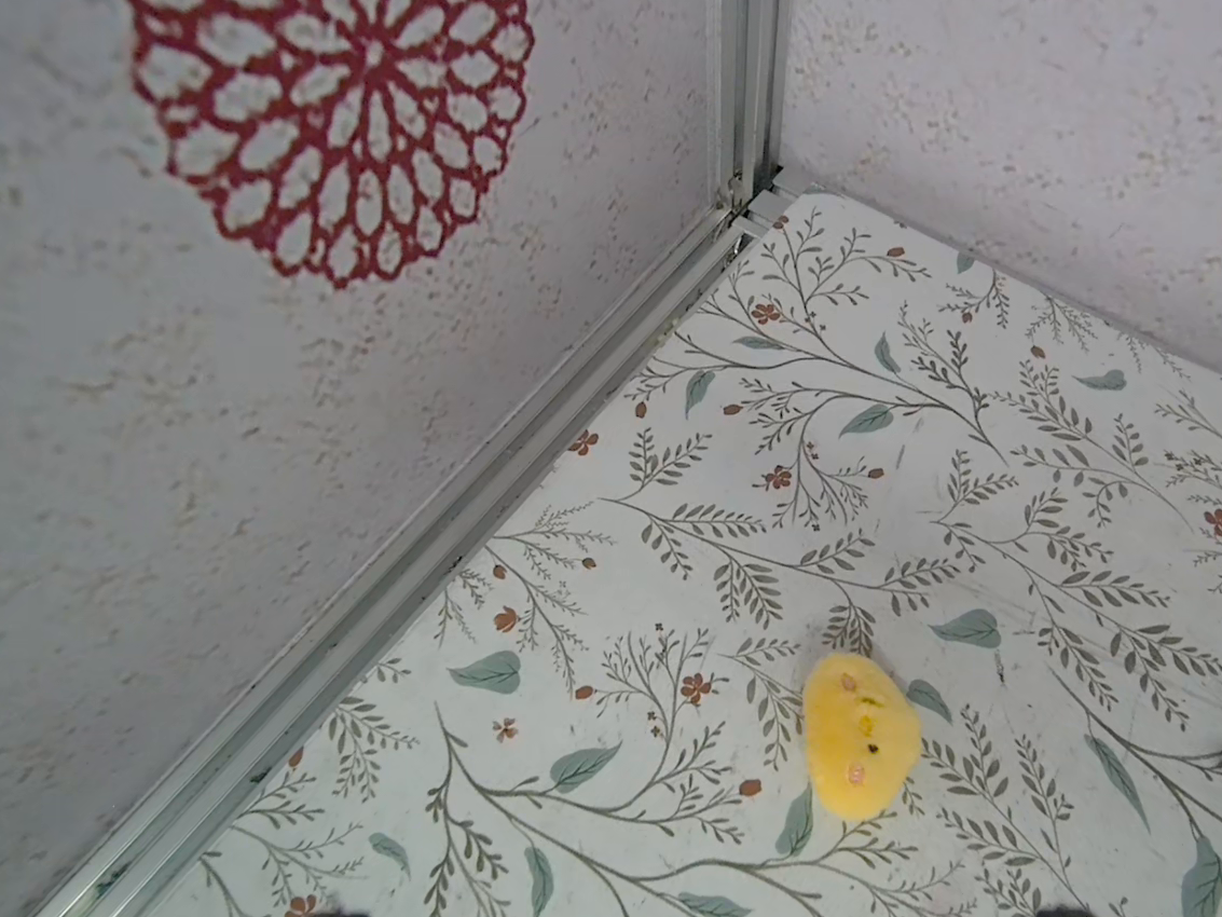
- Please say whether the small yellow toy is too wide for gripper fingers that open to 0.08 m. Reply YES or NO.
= NO
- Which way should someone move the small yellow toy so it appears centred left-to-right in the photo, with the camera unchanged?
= left
